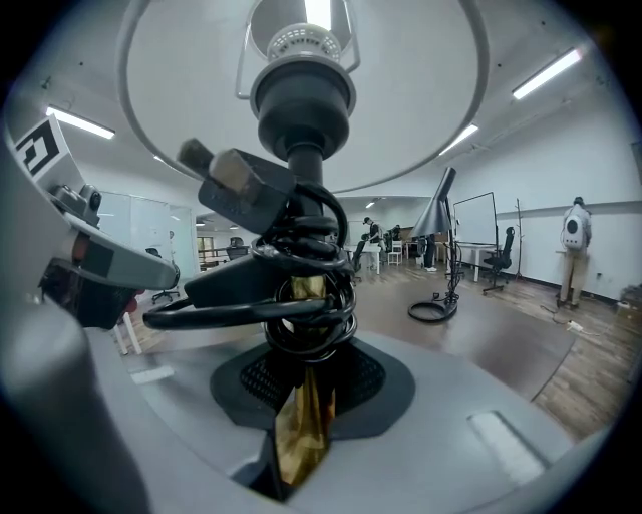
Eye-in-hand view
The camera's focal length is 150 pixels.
The point at (x=444, y=294) is at a depth of 54cm.
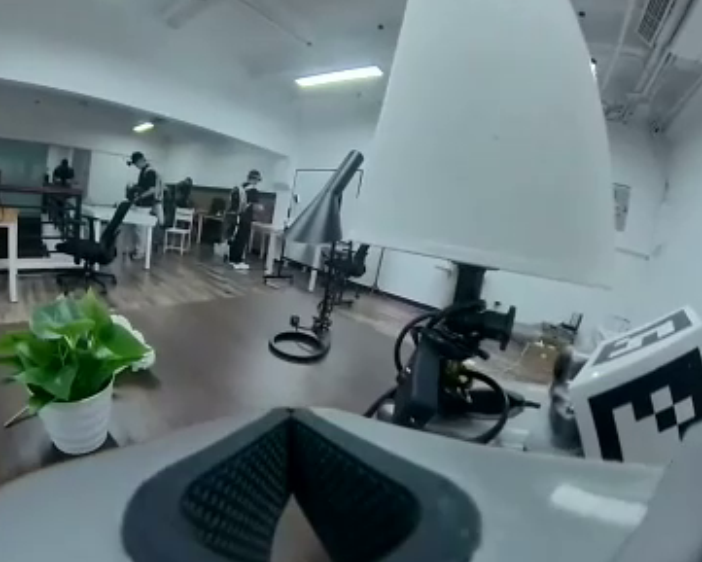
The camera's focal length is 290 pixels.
The point at (x=310, y=514) is at a depth of 9cm.
